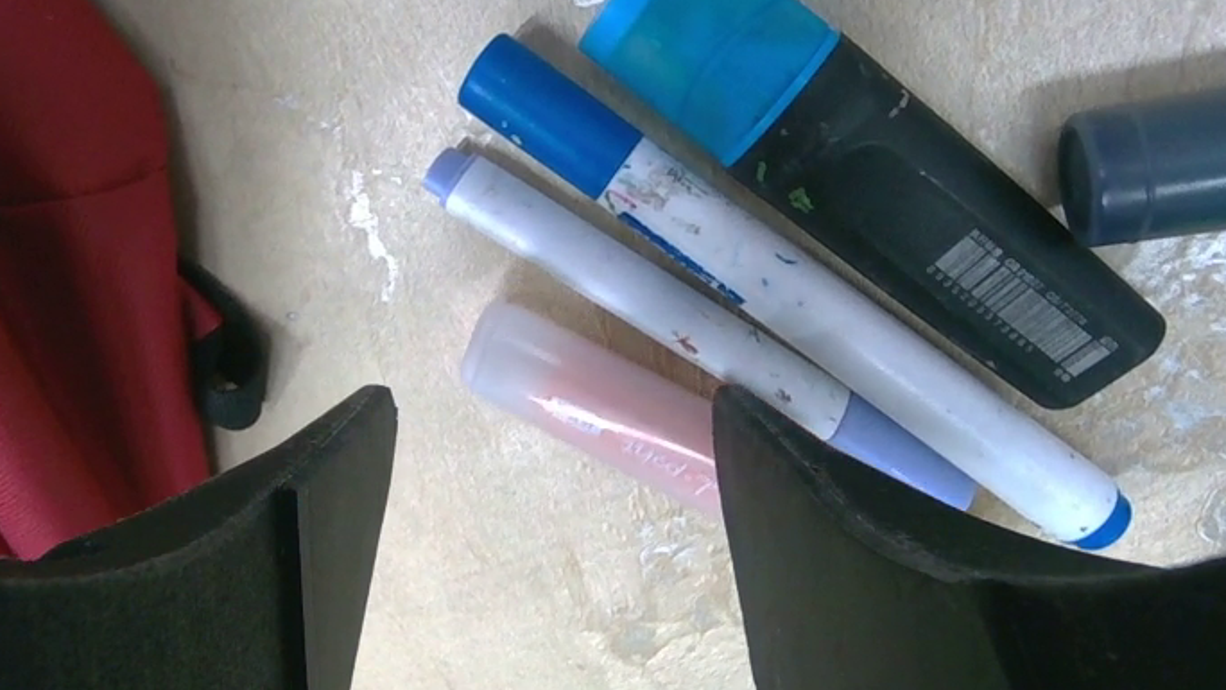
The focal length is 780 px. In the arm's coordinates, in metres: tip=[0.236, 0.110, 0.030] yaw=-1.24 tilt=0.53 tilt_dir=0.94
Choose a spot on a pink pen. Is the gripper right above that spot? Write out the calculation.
Pink pen: pixel (613, 411)
Where the gripper would land: (562, 387)
Offset right in the image ≈ 0.010 m
Offset up in the image ≈ -0.004 m
Image right, in the arm's axes = (cos(yaw), sin(yaw)) = (cos(-1.24), sin(-1.24)) = (0.325, -0.946)
Image up, in the arm's axes = (-sin(yaw), cos(yaw)) = (0.946, 0.325)
Move = offset right × image right + offset up × image up = 0.010 × (0.325, -0.946) + (-0.004) × (0.946, 0.325) = (-0.001, -0.011) m
Goal = tip + move = (0.236, 0.110) + (-0.001, -0.011) = (0.235, 0.099) m
Length of the move = √((-0.001)² + (-0.011)²) = 0.011 m
Lined up (within 0.02 m)? 0.011 < 0.02, so yes
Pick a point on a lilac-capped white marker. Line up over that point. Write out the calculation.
Lilac-capped white marker: pixel (649, 301)
Where the gripper would land: (562, 387)
Offset right in the image ≈ 0.015 m
Offset up in the image ≈ 0.018 m
Image right, in the arm's axes = (cos(yaw), sin(yaw)) = (cos(-1.24), sin(-1.24)) = (0.325, -0.946)
Image up, in the arm's axes = (-sin(yaw), cos(yaw)) = (0.946, 0.325)
Move = offset right × image right + offset up × image up = 0.015 × (0.325, -0.946) + 0.018 × (0.946, 0.325) = (0.022, -0.008) m
Goal = tip + move = (0.236, 0.110) + (0.022, -0.008) = (0.258, 0.102) m
Length of the move = √(0.022² + (-0.008)²) = 0.023 m
Already lined up (within 0.02 m)? 0.023 ≥ 0.02, so no
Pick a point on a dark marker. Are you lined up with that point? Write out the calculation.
Dark marker: pixel (1187, 156)
Where the gripper would land: (562, 387)
Offset right in the image ≈ 0.091 m
Offset up in the image ≈ 0.055 m
Image right, in the arm's axes = (cos(yaw), sin(yaw)) = (cos(-1.24), sin(-1.24)) = (0.325, -0.946)
Image up, in the arm's axes = (-sin(yaw), cos(yaw)) = (0.946, 0.325)
Move = offset right × image right + offset up × image up = 0.091 × (0.325, -0.946) + 0.055 × (0.946, 0.325) = (0.082, -0.068) m
Goal = tip + move = (0.236, 0.110) + (0.082, -0.068) = (0.318, 0.042) m
Length of the move = √(0.082² + (-0.068)²) = 0.107 m
Lined up (within 0.02 m)? 0.107 ≥ 0.02, so no
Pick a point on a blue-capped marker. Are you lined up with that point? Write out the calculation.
Blue-capped marker: pixel (791, 301)
Where the gripper would land: (562, 387)
Offset right in the image ≈ 0.041 m
Offset up in the image ≈ 0.023 m
Image right, in the arm's axes = (cos(yaw), sin(yaw)) = (cos(-1.24), sin(-1.24)) = (0.325, -0.946)
Image up, in the arm's axes = (-sin(yaw), cos(yaw)) = (0.946, 0.325)
Move = offset right × image right + offset up × image up = 0.041 × (0.325, -0.946) + 0.023 × (0.946, 0.325) = (0.035, -0.031) m
Goal = tip + move = (0.236, 0.110) + (0.035, -0.031) = (0.271, 0.079) m
Length of the move = √(0.035² + (-0.031)²) = 0.047 m
Lined up (within 0.02 m)? 0.047 ≥ 0.02, so no
